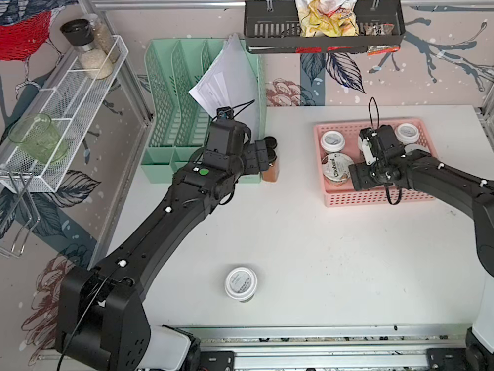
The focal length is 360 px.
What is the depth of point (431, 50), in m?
1.13
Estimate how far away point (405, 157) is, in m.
0.73
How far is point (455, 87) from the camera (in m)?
1.23
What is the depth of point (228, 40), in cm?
101.3
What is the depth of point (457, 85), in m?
1.22
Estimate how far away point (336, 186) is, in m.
1.03
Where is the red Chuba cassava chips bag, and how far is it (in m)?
(325, 9), 0.870 m
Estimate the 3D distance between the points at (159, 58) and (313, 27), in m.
0.52
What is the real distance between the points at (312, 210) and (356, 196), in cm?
12.8
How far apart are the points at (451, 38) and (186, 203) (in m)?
0.94
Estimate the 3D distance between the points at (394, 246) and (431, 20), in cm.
65.1
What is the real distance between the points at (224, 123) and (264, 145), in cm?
15.1
